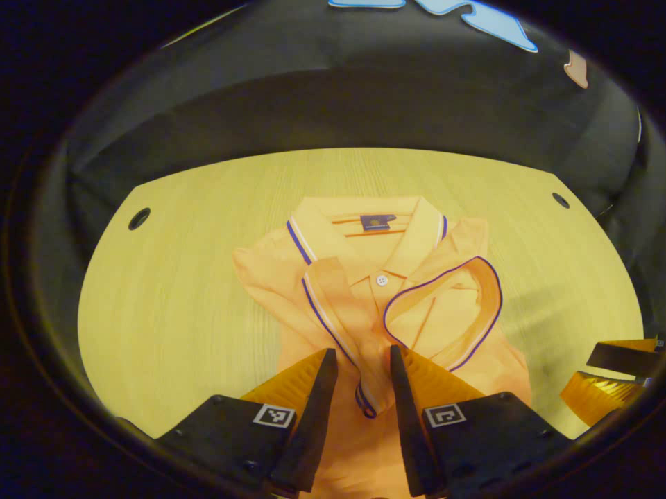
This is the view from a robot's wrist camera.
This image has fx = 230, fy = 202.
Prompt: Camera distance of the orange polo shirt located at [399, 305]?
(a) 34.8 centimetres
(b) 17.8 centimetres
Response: b

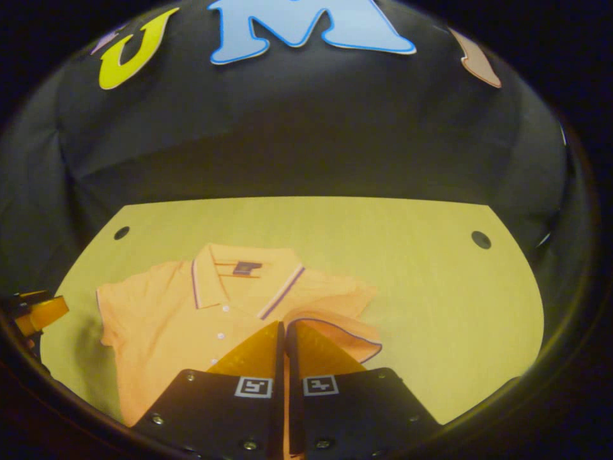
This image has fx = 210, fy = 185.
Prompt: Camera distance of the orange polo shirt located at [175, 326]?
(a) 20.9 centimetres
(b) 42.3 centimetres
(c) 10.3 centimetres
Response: a

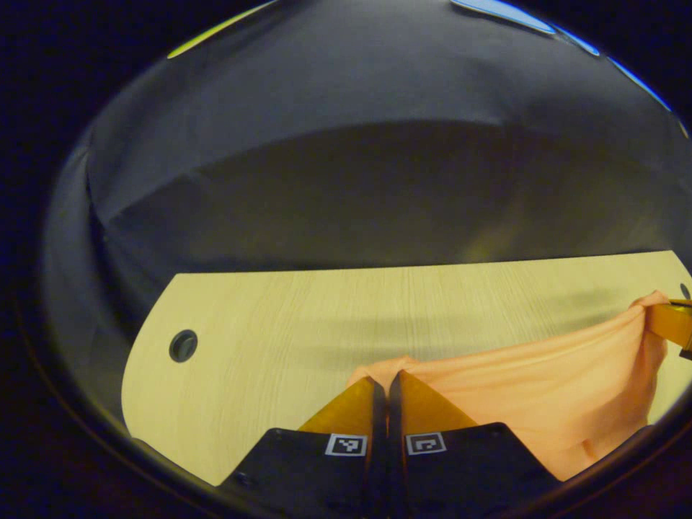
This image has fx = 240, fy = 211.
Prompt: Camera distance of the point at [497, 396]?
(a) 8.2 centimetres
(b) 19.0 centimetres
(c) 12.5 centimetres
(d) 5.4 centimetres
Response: c

